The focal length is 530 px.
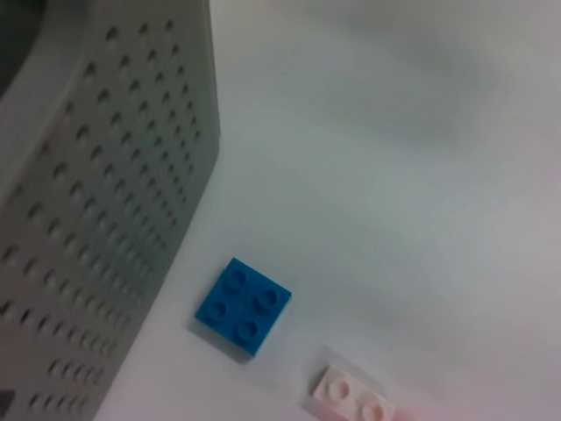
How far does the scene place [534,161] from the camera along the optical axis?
26.5cm

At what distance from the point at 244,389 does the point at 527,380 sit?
0.397 ft

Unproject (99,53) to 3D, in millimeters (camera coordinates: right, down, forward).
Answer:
(-37, -34, 113)

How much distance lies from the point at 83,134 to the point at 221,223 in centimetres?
13.4

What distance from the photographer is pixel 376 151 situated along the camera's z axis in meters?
0.265

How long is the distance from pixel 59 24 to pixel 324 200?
0.171 m

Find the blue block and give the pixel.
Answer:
[243,307]

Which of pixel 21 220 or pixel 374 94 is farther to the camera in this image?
pixel 374 94

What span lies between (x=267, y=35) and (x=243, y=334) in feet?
0.521

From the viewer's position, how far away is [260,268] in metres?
0.245

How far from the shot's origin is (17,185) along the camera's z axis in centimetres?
9.5

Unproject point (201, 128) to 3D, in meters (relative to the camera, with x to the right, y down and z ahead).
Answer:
(-0.028, -0.033, 0.204)

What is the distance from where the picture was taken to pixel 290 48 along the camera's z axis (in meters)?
0.284

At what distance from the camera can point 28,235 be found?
0.379 feet

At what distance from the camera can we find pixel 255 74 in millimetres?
279

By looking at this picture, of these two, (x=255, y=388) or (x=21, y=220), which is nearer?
(x=21, y=220)

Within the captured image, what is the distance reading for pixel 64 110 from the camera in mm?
107

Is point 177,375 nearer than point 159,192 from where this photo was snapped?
No
